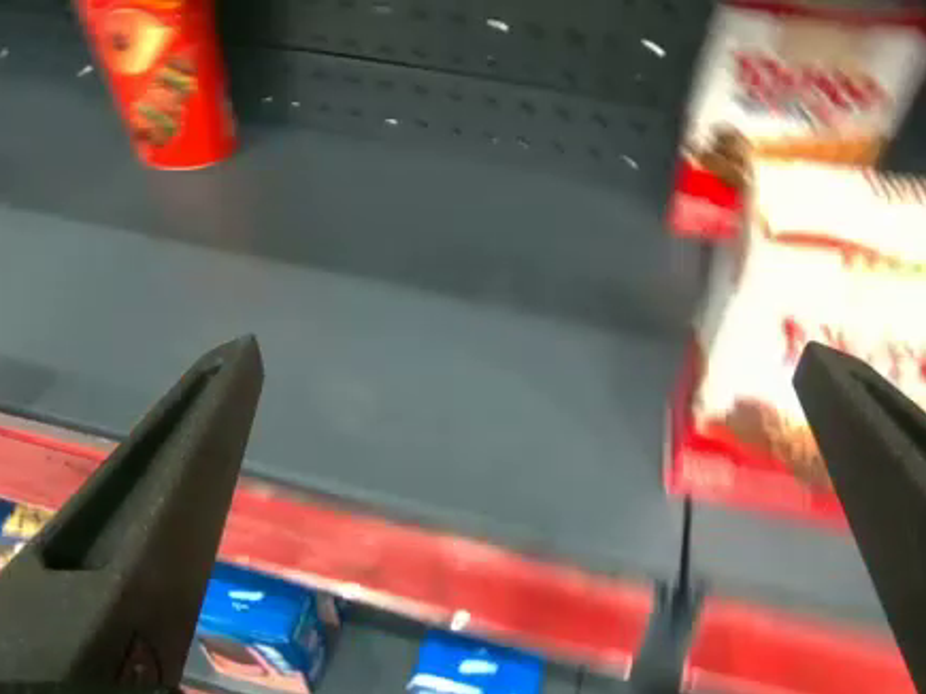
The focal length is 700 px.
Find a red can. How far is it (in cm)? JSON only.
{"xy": [154, 35], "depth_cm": 41.0}
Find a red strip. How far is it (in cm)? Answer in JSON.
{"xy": [541, 605], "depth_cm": 29.6}
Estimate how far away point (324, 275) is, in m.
0.401
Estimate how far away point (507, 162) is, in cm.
48.9
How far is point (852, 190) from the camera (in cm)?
25.0
